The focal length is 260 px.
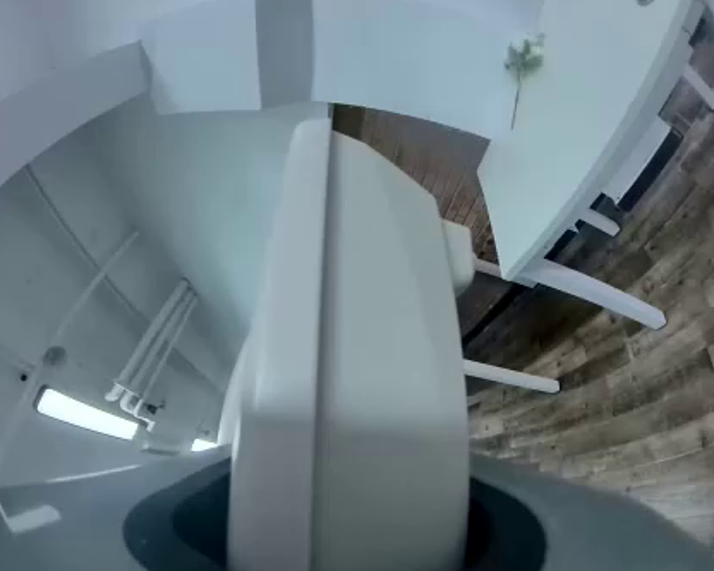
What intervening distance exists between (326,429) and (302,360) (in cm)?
1.9

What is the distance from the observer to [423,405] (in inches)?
2.73

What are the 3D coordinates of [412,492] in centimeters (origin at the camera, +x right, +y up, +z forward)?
(1.6, -5.6, 5.7)

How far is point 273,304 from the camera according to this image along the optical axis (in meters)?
0.070

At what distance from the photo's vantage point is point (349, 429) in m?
0.061

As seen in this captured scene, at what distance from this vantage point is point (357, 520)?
0.050 meters

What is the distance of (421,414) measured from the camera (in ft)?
0.223

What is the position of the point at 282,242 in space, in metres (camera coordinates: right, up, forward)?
(-0.023, 0.014, 0.079)

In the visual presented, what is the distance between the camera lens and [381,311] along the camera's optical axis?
0.257 feet

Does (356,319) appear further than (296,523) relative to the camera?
Yes

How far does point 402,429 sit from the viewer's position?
2.54 inches

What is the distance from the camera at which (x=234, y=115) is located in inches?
11.21

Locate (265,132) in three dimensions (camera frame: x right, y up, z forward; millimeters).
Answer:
(-117, 204, 309)

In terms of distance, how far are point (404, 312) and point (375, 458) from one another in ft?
0.144

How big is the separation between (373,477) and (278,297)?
56 mm

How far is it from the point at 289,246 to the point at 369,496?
0.248ft

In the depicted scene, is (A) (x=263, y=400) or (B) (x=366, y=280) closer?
(A) (x=263, y=400)

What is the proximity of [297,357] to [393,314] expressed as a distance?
0.032m

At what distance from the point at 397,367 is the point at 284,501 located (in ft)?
0.154

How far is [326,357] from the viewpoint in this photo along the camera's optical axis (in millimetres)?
67
